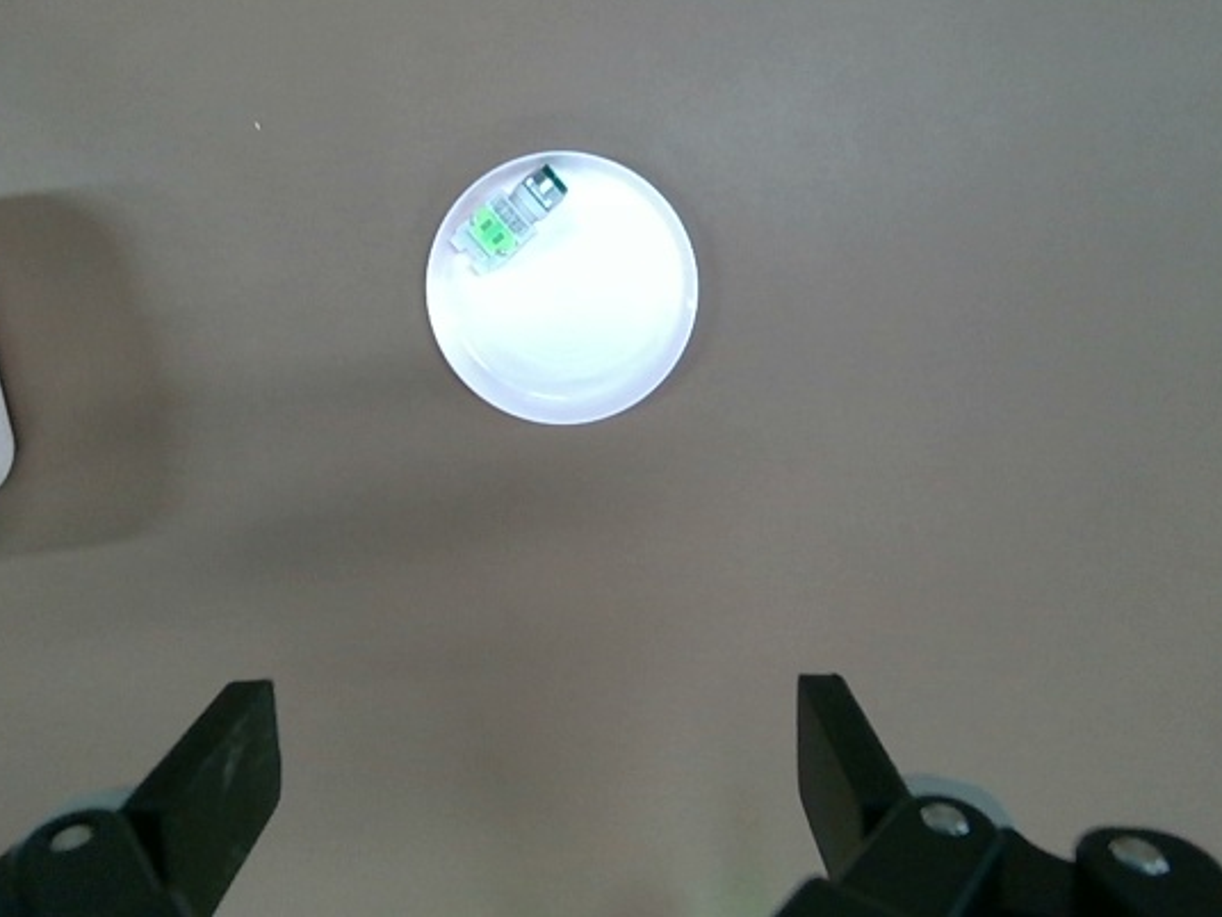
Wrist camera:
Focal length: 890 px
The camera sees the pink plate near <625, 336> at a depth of 62 cm.
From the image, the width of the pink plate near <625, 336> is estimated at 19 cm.
